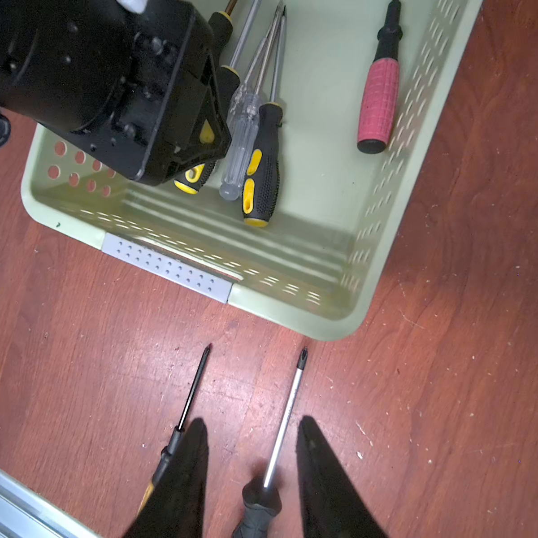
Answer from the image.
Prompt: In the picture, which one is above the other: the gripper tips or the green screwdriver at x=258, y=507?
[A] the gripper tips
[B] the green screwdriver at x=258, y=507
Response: [A]

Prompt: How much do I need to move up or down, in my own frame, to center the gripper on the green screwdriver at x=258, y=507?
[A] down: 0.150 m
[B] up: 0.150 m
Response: [A]

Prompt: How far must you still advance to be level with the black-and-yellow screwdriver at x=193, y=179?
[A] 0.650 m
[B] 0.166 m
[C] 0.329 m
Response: [B]

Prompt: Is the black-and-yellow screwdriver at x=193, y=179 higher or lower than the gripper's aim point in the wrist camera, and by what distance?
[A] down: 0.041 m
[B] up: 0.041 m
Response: [B]

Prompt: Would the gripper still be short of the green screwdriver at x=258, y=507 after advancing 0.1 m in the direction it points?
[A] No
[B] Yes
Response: [A]

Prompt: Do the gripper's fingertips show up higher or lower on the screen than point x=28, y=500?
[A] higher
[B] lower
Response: [A]

